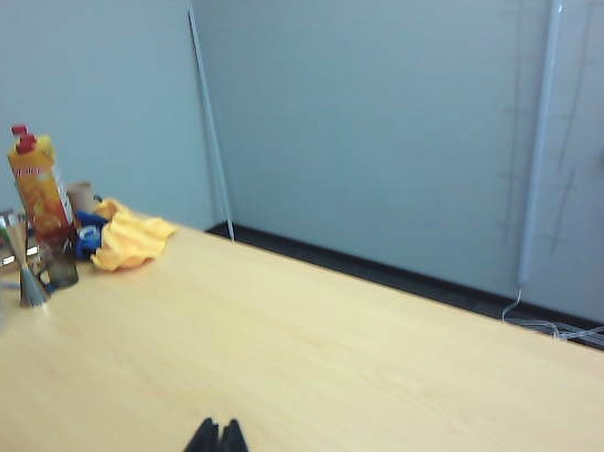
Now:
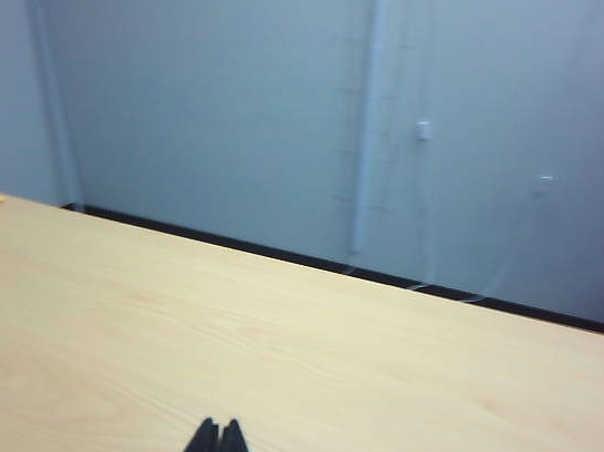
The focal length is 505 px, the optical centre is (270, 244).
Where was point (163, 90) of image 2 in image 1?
[314, 117]
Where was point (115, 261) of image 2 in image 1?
[282, 298]
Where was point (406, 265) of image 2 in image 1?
[582, 304]
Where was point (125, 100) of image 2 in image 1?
[277, 127]
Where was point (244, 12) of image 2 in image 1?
[401, 35]
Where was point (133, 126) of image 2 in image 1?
[283, 152]
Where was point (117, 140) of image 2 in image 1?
[267, 166]
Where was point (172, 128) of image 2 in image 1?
[321, 153]
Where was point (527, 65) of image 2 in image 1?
out of view
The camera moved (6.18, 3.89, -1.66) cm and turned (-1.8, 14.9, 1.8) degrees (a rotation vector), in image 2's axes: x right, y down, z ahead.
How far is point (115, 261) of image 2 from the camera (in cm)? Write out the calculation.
Match in image 1: (282, 298)
Lens distortion: small
With the camera's turn undone = (282, 298) rotated by (1.8, -14.9, -1.8) degrees = (150, 285)
Disparity in x = 150 - 115 = 35 px
Pixels from centre = 150 - 270 = -120 px
Depth = (focal length * move right - pixels from centre * move ahead) / disparity = (505 * 6.18 - (-120) * (-1.66)) / 35 = (3120.9 - 199.2) / 35 = 2921.7 / 35 = 83.5 cm
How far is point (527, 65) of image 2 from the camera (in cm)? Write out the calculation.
Match in image 1: out of view, so can't triangulate
Depth by eye ~ 158.7 cm
